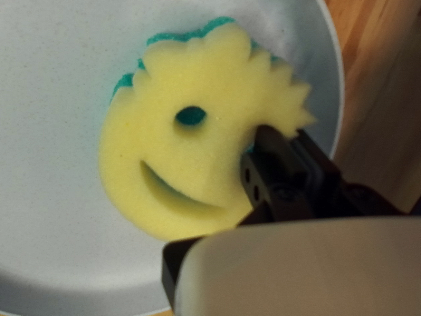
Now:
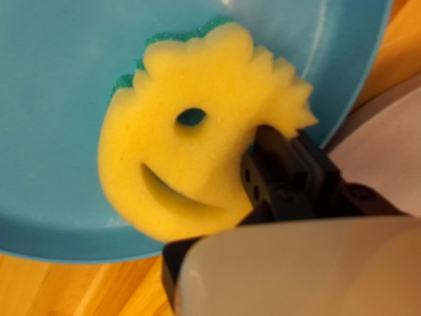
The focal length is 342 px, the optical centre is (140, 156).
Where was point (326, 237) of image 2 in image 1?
on the gripper
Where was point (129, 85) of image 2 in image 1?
moved
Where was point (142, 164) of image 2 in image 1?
moved
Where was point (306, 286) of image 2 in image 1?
on the gripper
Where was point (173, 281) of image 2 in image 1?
on the gripper
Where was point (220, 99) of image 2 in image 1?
moved
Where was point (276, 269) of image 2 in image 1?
on the gripper
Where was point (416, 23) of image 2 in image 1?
out of view
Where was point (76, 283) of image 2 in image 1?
out of view
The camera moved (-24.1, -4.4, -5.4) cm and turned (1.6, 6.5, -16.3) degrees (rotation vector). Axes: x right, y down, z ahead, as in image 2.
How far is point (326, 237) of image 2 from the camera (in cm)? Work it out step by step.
Same point in image 1: it moves with the camera, so can't triangulate
Estimated depth ≈ 7.5 cm
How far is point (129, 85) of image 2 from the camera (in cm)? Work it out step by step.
Same point in image 1: it moved, so can't triangulate
Estimated depth ≈ 15.0 cm
